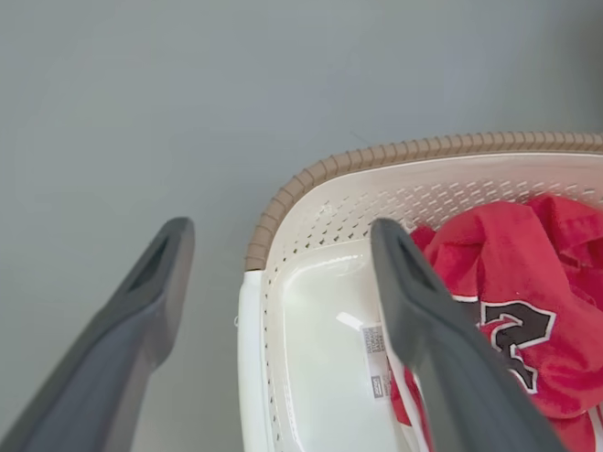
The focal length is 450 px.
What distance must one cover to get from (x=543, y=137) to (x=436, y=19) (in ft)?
0.749

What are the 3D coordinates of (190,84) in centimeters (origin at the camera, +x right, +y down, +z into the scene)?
(-9.6, -12.3, 37.7)

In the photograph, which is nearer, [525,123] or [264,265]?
[264,265]

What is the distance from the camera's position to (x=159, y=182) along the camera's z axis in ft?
1.163

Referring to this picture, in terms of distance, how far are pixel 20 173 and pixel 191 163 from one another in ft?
0.441

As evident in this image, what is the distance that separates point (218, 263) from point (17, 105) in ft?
0.692

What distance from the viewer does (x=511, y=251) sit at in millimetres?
276

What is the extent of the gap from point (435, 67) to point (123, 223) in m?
0.314

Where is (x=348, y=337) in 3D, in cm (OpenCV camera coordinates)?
(3.5, 8.5, 35.2)

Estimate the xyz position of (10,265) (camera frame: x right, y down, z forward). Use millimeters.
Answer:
(-219, 30, 320)

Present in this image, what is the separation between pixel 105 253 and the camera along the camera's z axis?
33.5cm

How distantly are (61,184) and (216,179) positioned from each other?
12.2 centimetres

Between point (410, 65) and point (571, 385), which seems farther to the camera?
point (410, 65)

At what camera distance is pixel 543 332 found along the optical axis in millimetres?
282

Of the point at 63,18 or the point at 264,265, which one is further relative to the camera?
the point at 63,18

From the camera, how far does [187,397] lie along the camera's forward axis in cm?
32.7

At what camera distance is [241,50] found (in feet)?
1.288

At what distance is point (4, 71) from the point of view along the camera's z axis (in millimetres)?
348

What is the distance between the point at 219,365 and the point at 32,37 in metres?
0.316

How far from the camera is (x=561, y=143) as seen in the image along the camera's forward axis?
26.9cm

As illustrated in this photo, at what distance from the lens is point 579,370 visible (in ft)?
0.913
